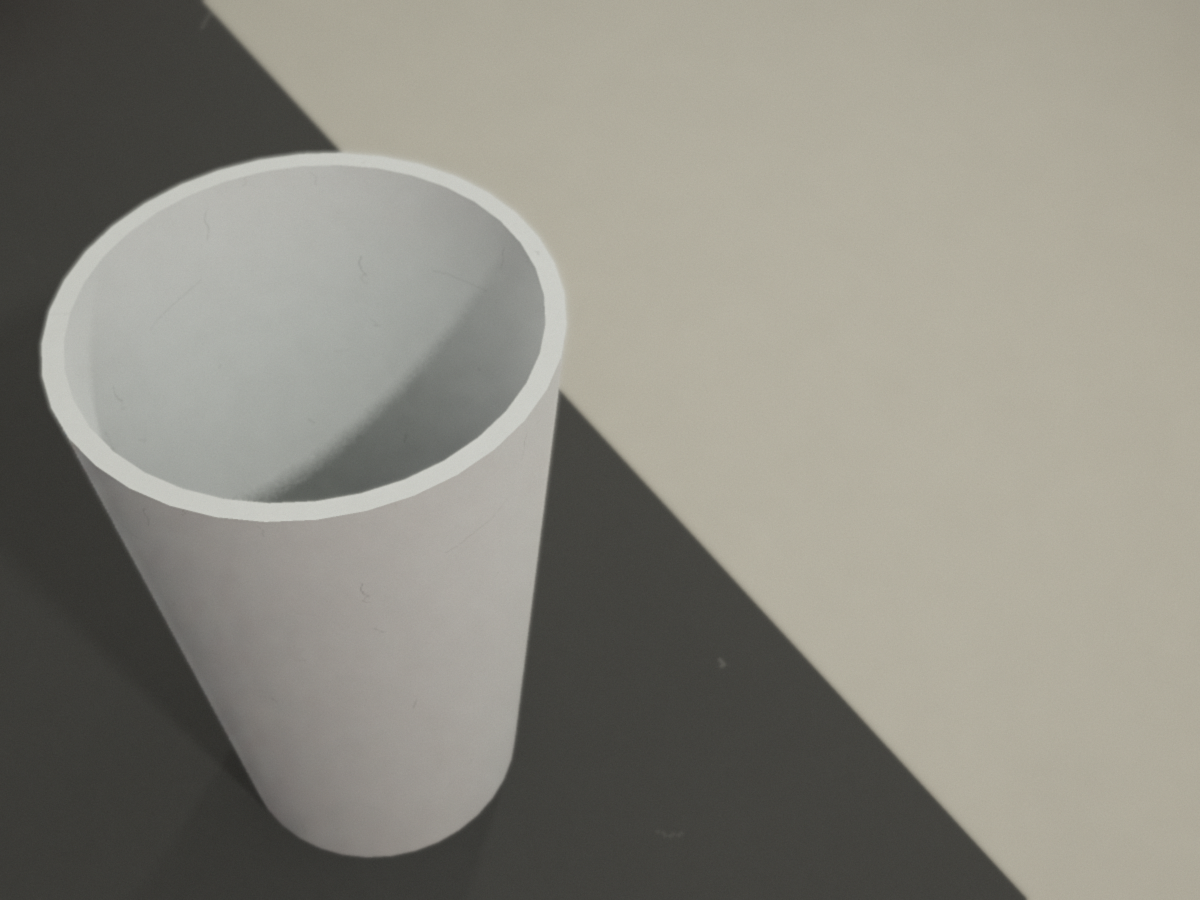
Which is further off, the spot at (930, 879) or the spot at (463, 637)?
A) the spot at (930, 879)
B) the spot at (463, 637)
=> A)
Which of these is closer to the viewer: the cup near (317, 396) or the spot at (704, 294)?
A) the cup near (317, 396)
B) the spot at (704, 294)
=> A)
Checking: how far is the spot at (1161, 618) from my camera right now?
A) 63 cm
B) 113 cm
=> B)
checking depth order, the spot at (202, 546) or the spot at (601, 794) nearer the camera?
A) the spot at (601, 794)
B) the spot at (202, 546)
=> B)
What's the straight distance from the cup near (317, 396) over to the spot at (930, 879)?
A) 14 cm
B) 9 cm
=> A)
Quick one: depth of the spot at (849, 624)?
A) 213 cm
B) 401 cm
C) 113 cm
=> C)
